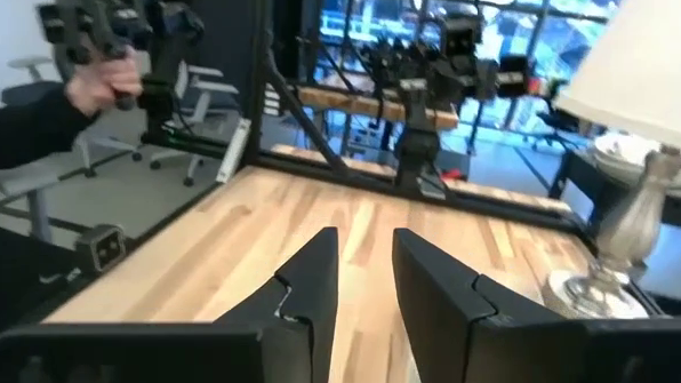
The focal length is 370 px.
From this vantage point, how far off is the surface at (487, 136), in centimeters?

447.7

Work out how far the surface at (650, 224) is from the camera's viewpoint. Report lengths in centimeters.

45.1

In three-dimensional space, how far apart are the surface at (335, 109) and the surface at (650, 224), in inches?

58.1

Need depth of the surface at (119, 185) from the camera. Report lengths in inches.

91.9

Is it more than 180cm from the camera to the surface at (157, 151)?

Yes.

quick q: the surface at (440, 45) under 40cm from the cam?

No.

